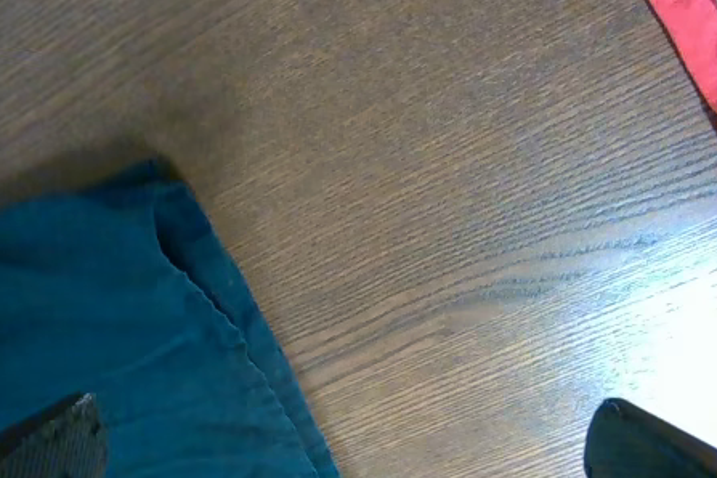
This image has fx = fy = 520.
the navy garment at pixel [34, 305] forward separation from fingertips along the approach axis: 15.4 centimeters
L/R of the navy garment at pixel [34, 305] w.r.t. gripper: left
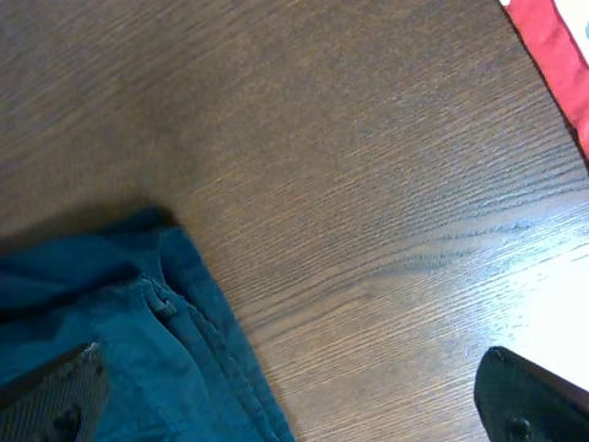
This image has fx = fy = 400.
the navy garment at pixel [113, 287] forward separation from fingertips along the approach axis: 14.2 centimeters
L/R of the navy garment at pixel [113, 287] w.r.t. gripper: left
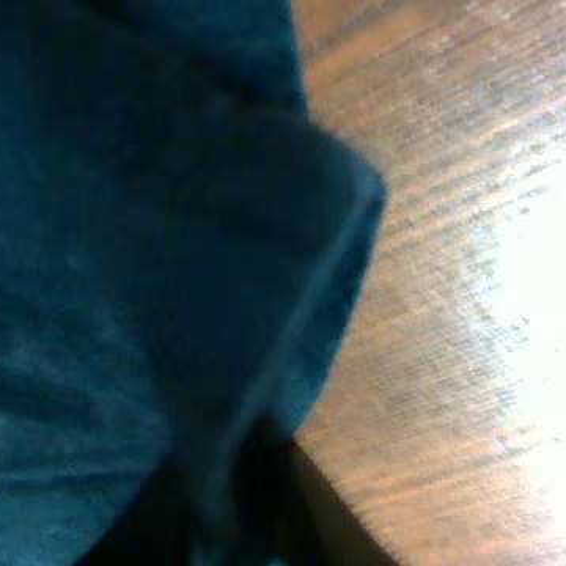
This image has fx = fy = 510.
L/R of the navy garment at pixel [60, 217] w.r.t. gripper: left
